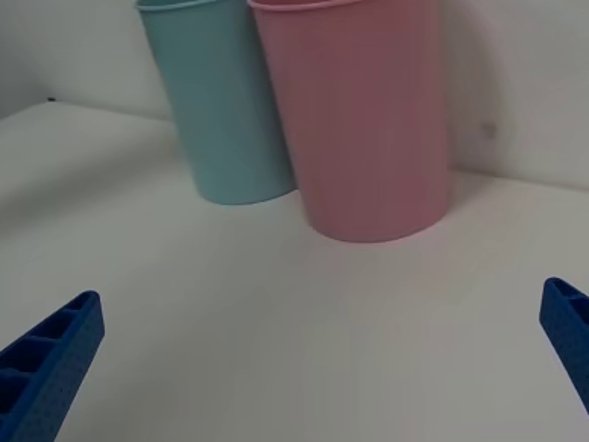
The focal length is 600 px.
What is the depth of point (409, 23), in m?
0.462
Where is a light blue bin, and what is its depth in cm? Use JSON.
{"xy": [207, 49], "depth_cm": 56.5}
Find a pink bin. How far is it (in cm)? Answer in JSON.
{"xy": [359, 76], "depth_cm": 46.6}
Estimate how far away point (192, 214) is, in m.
0.642
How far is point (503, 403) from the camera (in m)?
0.359
